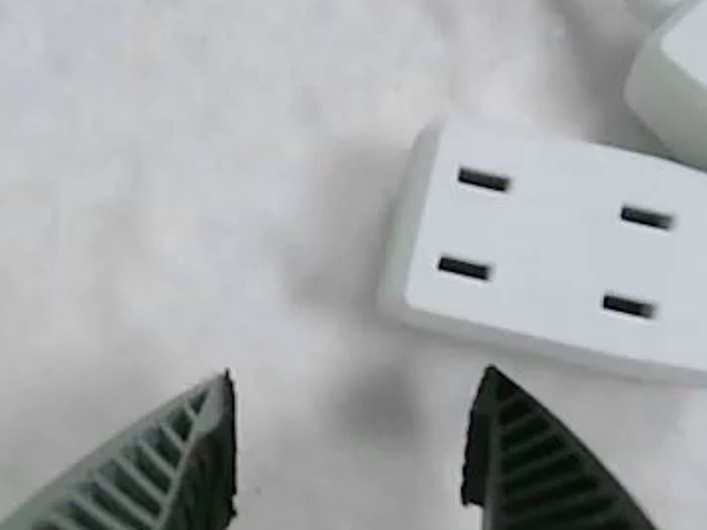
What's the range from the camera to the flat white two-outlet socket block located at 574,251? 12.0 centimeters
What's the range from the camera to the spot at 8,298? 14.8 centimeters
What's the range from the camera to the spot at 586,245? 12.0 centimeters
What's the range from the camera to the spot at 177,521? 9.9 centimeters
